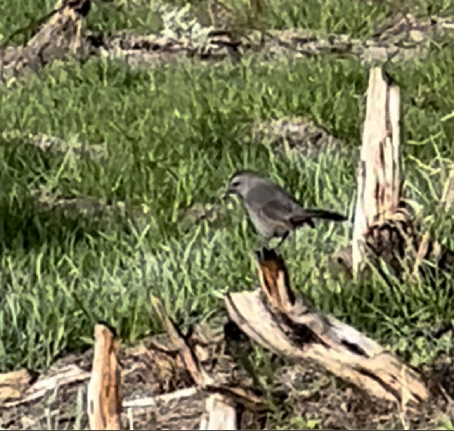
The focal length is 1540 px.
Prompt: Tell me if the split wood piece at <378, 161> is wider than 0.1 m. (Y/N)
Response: N.

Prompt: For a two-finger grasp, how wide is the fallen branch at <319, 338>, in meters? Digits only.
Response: 0.09

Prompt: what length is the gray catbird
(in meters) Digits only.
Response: 0.21

